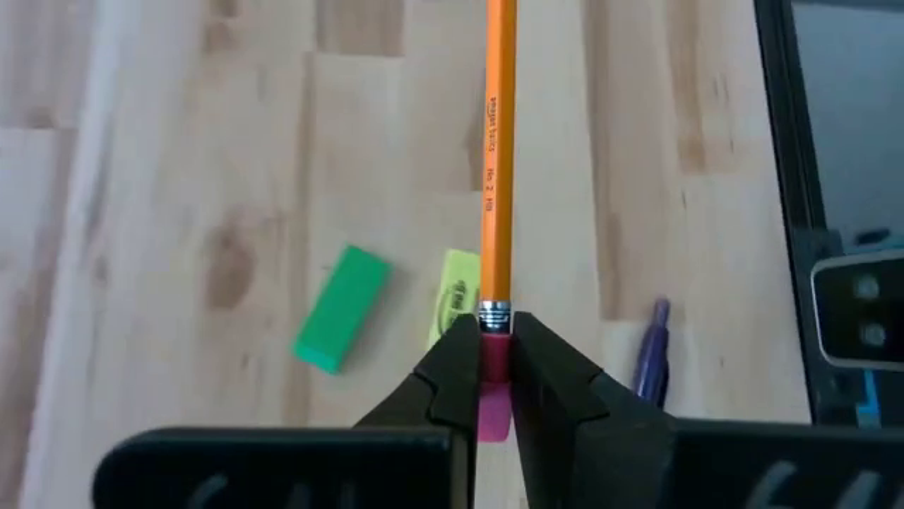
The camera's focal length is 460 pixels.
If this photo were turned upside down, which would then appear lower in it: the pink eraser at <495, 419> or the green eraser at <359, 275>?
A. the green eraser B. the pink eraser
A

Sorting items by how far they are from the camera, closest first, does the pink eraser at <495, 419> come after the green eraser at <359, 275>?
A. no B. yes
A

If the pink eraser at <495, 419> is handed over to where the green eraser at <359, 275> sits, which way does it travel in the image, right or left?
A. left B. right
A

